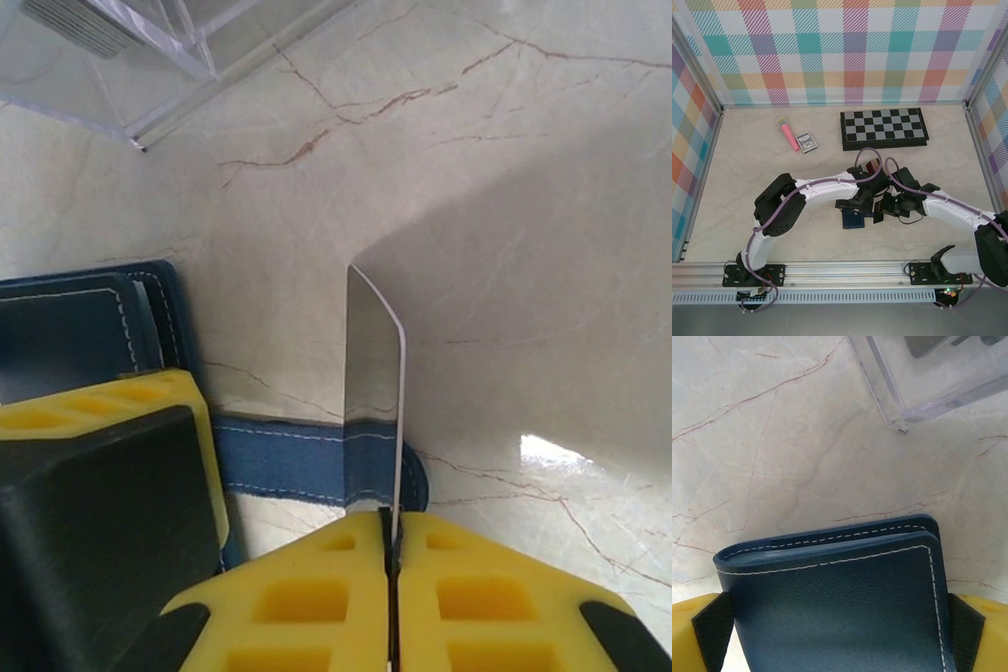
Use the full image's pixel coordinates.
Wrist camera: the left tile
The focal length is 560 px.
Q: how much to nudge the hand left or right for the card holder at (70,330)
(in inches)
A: left: 3.2 in
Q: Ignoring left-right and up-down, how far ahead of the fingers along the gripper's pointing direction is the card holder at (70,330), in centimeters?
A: 6.0 cm
